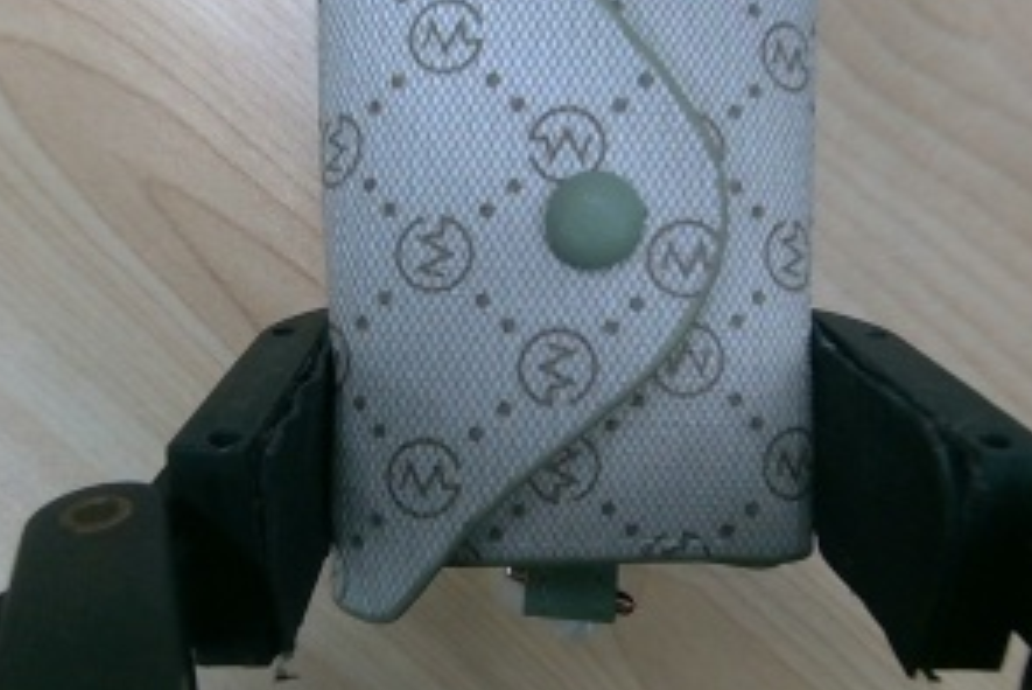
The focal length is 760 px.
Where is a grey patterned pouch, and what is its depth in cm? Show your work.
Position in the image: (568, 33)
Endpoints: (330, 255), (806, 255)
Apparent size = 806 - 330 = 476 px
Actual size: about 4.8 cm
Depth = focal length * actual size / apparent size = 760 * 4.8 / 476 = 7.7 cm
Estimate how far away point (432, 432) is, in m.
0.07
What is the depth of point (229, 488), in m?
0.06
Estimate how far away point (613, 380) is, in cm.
7.1
